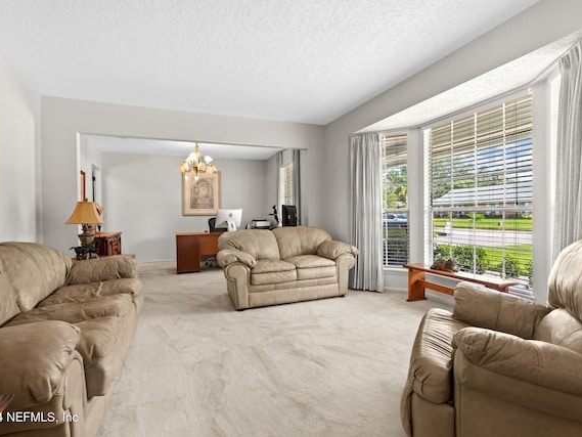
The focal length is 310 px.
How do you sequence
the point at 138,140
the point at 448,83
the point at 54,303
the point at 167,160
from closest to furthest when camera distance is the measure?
1. the point at 54,303
2. the point at 448,83
3. the point at 138,140
4. the point at 167,160

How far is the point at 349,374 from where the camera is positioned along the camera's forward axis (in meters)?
2.20

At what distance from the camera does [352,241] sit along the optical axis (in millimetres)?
4725

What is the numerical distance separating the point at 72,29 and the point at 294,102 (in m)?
2.52

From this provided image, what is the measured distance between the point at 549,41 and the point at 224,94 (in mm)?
3200

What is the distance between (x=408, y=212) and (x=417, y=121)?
1253 mm

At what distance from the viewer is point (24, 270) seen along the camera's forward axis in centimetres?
228

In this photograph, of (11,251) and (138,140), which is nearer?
(11,251)

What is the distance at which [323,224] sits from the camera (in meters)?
5.47

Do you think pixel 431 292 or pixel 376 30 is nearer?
pixel 376 30

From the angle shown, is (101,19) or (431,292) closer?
(101,19)

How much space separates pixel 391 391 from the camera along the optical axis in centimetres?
198

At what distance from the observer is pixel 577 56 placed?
83.1 inches

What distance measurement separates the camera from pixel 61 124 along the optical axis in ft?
12.8

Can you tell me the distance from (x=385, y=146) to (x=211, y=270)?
4.14 meters

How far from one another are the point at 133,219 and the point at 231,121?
161 inches

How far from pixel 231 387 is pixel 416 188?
3.52 metres

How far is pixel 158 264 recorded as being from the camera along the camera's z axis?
712 centimetres

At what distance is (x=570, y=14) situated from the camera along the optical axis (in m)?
2.07

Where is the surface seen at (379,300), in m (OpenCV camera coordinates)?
(1.18, 1.08, 4.07)

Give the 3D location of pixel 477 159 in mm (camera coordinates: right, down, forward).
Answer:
(2126, -677, 3494)

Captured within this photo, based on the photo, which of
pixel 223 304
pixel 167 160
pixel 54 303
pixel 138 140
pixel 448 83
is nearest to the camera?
pixel 54 303

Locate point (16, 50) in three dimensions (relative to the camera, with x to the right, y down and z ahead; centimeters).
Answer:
(-249, -153, 281)
